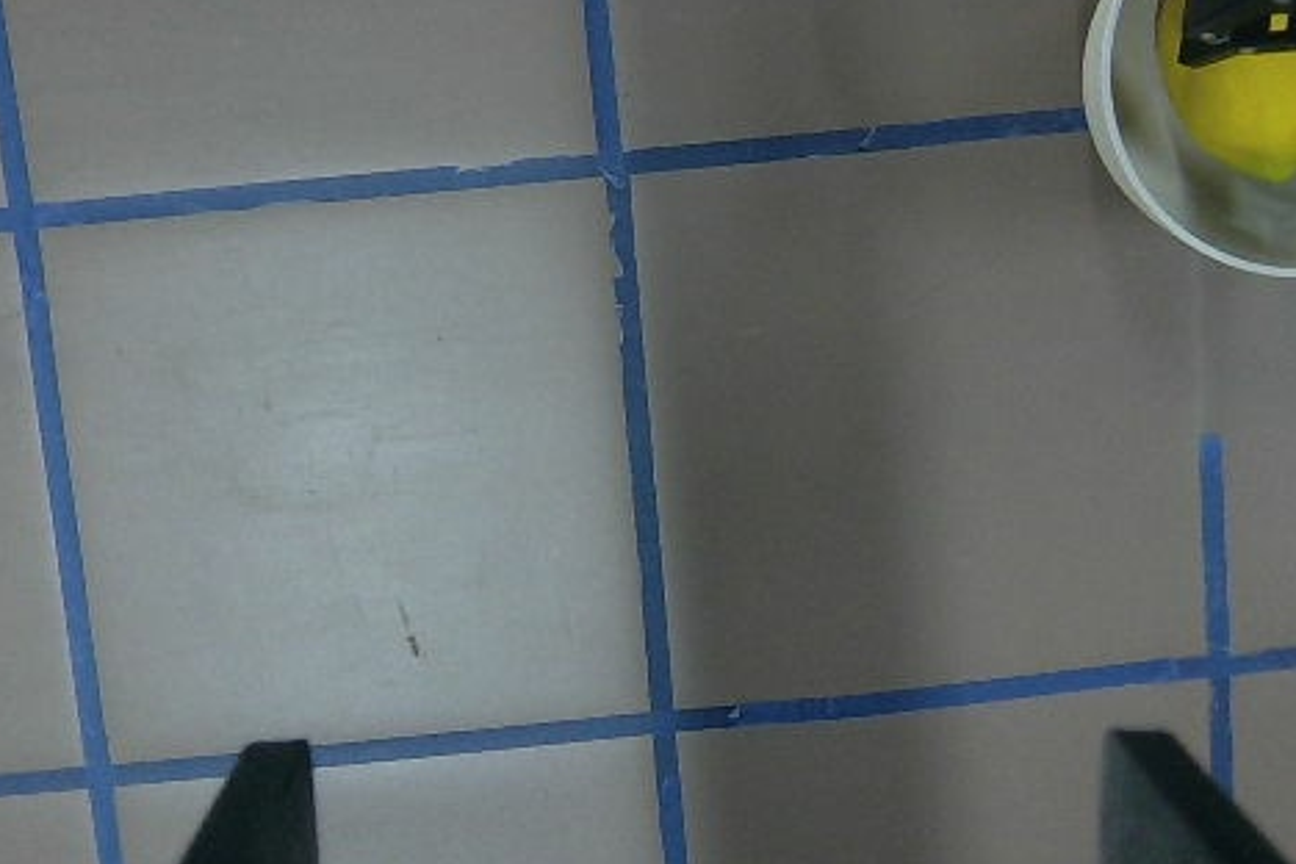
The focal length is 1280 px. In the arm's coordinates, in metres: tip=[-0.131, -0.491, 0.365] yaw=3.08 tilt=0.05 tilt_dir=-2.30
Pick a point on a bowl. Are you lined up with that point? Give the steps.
Bowl: pixel (1258, 245)
Where the gripper would land: (608, 375)
Offset right in the picture ~ 0.245 m
Offset up in the picture ~ 0.050 m
Picture right, in the arm's axes = (cos(yaw), sin(yaw)) = (cos(3.08), sin(3.08)) = (-0.998, 0.062)
Picture up, in the arm's axes = (-sin(yaw), cos(yaw)) = (-0.062, -0.998)
Move = offset right * picture right + offset up * picture up = 0.245 * (-0.998, 0.062) + 0.050 * (-0.062, -0.998) = (-0.248, -0.035) m
Target = tip + move = (-0.131, -0.491) + (-0.248, -0.035) = (-0.379, -0.526) m
Distance to move = sqrt((-0.248)**2 + (-0.035)**2) = 0.250 m
Lined up (within 0.02 m)? 0.250 >= 0.02, so no
